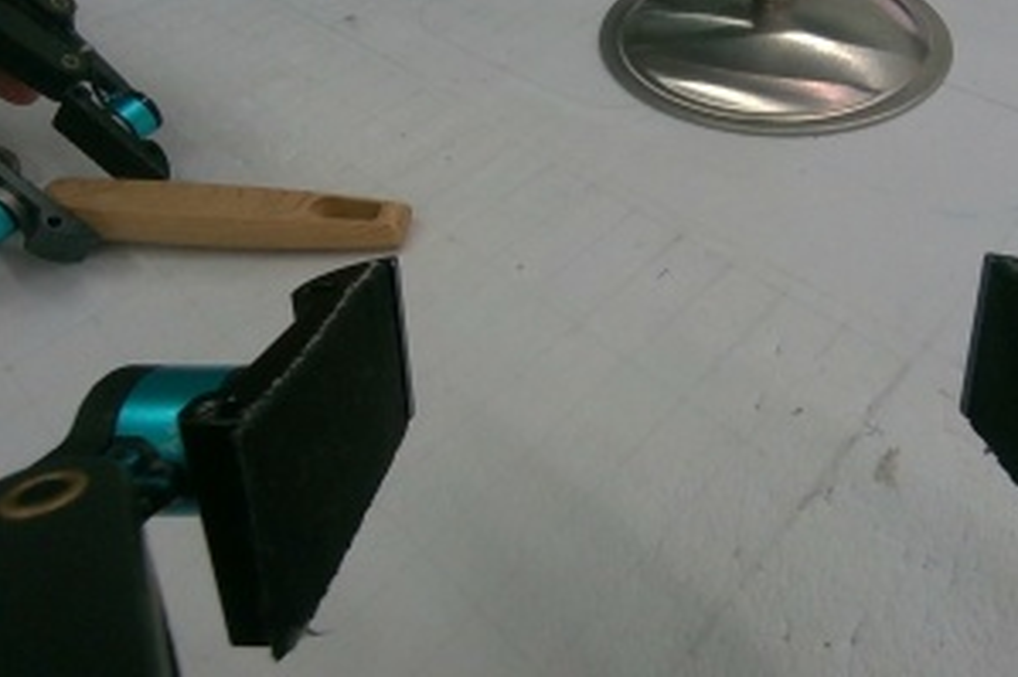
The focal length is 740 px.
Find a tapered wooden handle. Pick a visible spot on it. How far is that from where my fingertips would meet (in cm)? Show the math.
Where the fingertips would meet: pixel (666, 311), depth ≈ 11.2 cm
Tapered wooden handle: pixel (175, 212), depth ≈ 23.7 cm
Forward = object depth - fingertip depth = 23.7 - 11.2 = 12.5 cm
Right of the fingertips ≈ -14.8 cm
Down from the fingertips ≈ -2.4 cm
Total distance = √(forward² + right² + down²) = √(12.5² + (-14.8)² + (-2.4)²) = 19.5 cm
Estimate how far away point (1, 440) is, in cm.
19.8
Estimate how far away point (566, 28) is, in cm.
33.6
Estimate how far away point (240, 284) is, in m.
0.234
